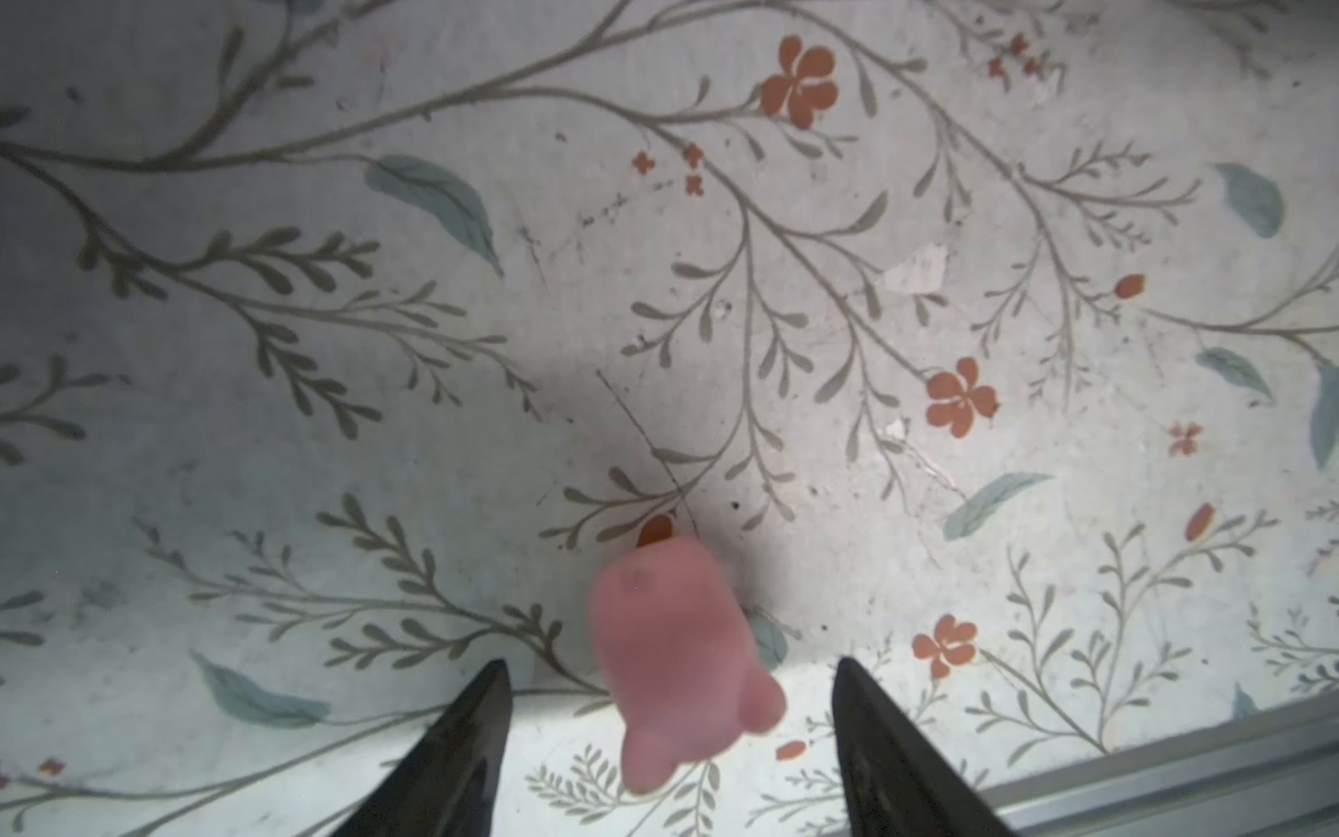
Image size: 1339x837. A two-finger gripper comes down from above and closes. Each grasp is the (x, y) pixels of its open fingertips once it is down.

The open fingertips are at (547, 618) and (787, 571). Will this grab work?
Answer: Yes

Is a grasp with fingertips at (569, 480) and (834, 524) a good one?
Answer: No

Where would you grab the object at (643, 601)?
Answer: [[549, 649], [793, 568]]

